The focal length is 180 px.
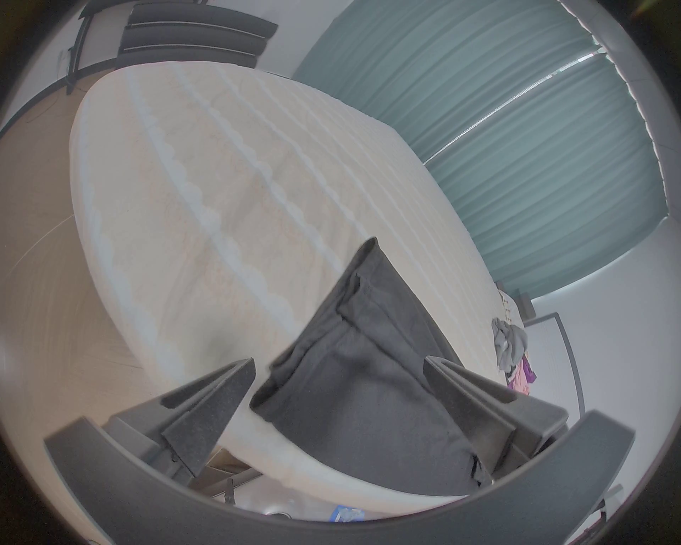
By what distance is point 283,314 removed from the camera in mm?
132

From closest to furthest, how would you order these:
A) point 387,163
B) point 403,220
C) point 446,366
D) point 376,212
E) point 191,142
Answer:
point 446,366, point 191,142, point 376,212, point 403,220, point 387,163

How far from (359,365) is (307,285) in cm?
8.2

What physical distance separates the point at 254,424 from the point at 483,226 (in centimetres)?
186.6

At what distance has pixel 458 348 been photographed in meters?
0.30

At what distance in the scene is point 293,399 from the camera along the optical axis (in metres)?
0.11

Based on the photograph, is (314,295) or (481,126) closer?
(314,295)

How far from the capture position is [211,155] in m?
0.13

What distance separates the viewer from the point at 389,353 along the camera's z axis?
172 mm

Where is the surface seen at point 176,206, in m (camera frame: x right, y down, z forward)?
(-0.121, -0.049, 0.103)

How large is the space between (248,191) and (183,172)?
0.06 meters

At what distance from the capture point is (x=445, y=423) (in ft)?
0.59

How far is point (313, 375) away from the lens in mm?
122

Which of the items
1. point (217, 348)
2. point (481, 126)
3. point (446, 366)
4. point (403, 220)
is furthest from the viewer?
point (481, 126)

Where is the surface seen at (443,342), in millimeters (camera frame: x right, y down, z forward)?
(161, 108, 254)

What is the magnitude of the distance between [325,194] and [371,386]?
217 millimetres

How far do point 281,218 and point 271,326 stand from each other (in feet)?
0.32

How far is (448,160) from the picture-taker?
4.013 ft

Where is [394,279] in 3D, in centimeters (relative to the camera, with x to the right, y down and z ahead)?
(6.7, 0.7, 22.3)

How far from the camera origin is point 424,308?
255 millimetres

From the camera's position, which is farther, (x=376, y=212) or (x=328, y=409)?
(x=376, y=212)

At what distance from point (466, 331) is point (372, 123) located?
2.859 ft

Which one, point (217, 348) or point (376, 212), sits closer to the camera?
point (217, 348)
